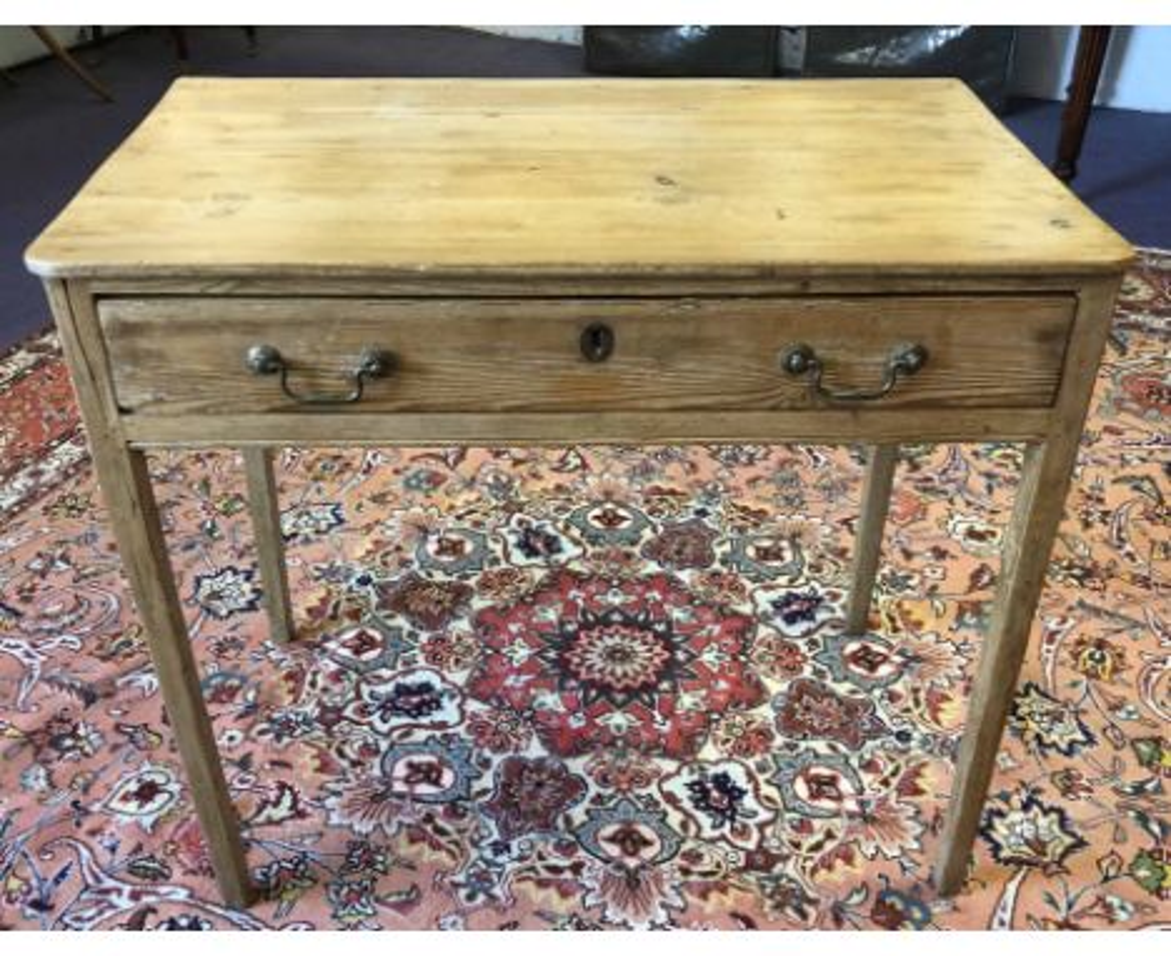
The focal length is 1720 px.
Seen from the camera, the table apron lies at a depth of 141 centimeters.
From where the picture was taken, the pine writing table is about 135 centimeters away.
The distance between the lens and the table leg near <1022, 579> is 148 centimeters.
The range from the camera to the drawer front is 137 centimeters.
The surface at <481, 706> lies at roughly 188 centimeters from the camera.
